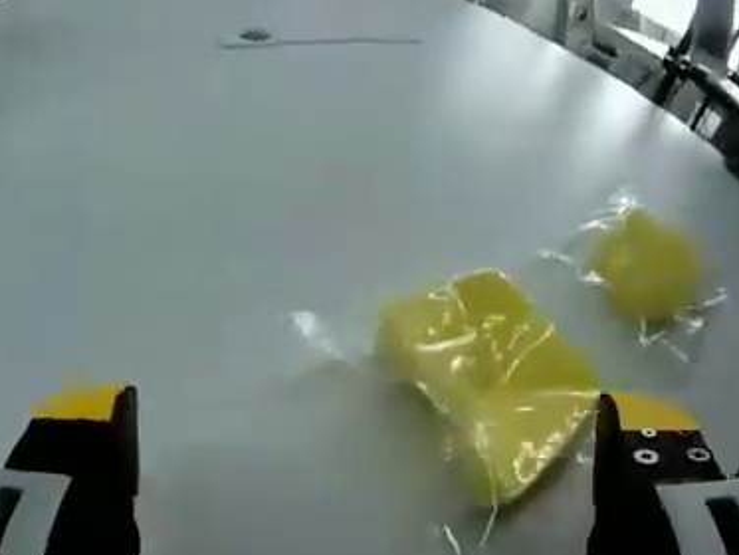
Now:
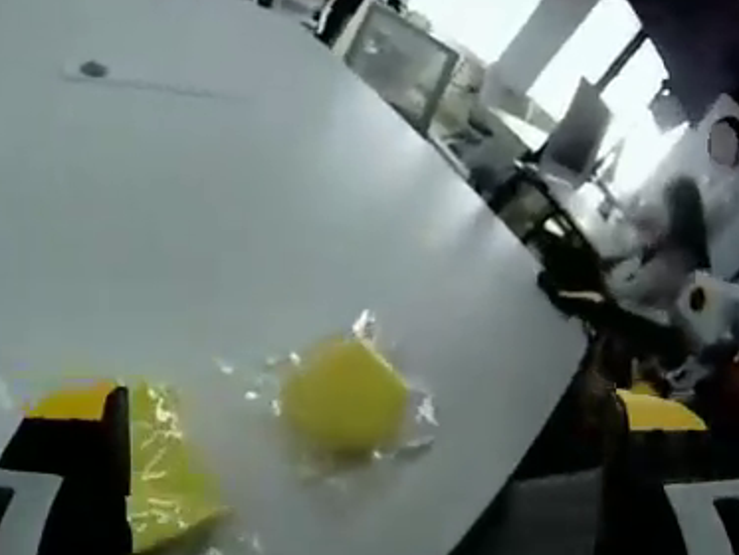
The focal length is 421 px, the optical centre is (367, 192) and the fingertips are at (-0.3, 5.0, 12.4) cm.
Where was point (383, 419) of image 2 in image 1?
[689, 271]
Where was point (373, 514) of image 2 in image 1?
[701, 371]
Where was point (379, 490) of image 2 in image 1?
[696, 350]
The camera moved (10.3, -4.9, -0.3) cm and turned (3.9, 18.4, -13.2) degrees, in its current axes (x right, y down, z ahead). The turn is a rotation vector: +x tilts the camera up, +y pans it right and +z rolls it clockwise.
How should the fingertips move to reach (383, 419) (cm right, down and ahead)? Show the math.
In image 1: (689, 271)
Lens distortion: too large to triangulate
Depth by eye ≈ 26.0 cm
Right of the camera ≈ 1.1 cm
Down from the camera ≈ 15.6 cm
From the fingertips = (right, down, depth) - fingertips = (1.1, 15.6, 26.0) - (-0.3, 5.0, 12.4) = (1.4, 10.6, 13.6) cm
Between the fingers? no
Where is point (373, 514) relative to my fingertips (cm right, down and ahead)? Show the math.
In image 1: (701, 371)
Lens distortion: too large to triangulate
Depth by eye ≈ 22.2 cm
Right of the camera ≈ 0.4 cm
Down from the camera ≈ 21.7 cm
From the fingertips = (right, down, depth) - fingertips = (0.4, 21.7, 22.2) - (-0.3, 5.0, 12.4) = (0.7, 16.7, 9.8) cm
Between the fingers? no
